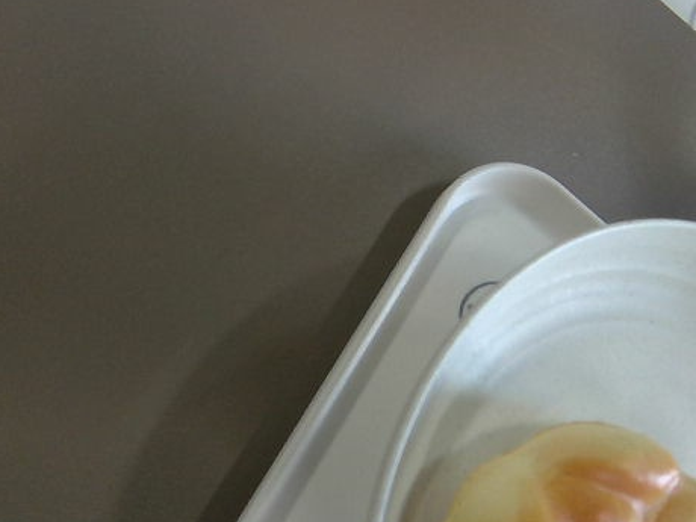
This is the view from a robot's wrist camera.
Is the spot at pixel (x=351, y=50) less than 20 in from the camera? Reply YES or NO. YES
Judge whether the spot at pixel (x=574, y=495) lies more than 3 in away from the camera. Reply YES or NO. YES
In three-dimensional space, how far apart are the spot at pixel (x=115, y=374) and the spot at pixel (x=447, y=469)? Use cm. approx. 9.7 cm
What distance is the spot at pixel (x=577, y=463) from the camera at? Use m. approx. 0.184 m
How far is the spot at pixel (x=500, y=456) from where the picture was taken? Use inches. approx. 7.7 in
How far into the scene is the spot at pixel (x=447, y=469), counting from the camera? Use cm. approx. 19.9 cm
